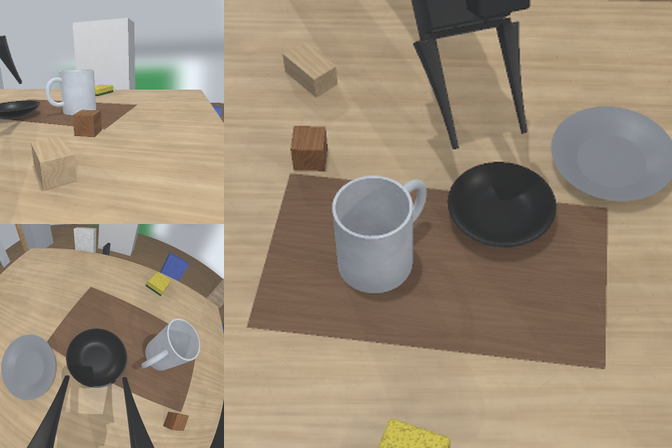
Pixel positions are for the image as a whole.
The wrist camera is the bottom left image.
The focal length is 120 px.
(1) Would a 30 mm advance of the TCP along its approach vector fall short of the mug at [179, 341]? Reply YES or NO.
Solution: YES
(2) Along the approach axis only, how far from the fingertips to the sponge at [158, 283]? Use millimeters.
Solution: 246
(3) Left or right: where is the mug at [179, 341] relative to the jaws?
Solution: right
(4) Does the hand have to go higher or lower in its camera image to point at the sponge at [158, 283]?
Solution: up
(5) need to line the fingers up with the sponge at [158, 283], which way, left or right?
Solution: right
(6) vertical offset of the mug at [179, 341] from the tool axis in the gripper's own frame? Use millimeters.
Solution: 10 up
